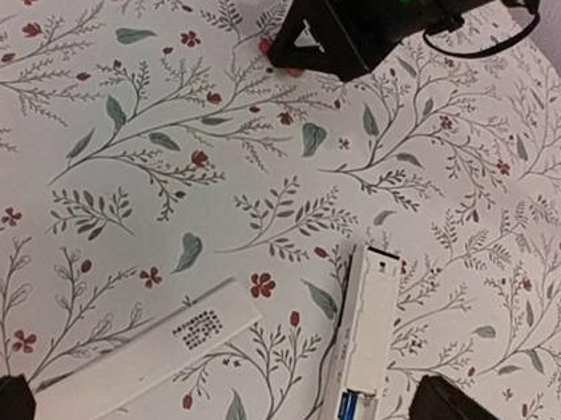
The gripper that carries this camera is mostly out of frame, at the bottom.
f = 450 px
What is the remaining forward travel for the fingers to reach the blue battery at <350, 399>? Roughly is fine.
0.09 m
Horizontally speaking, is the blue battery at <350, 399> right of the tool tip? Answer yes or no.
yes
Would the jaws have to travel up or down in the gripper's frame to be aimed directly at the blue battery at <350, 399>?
down
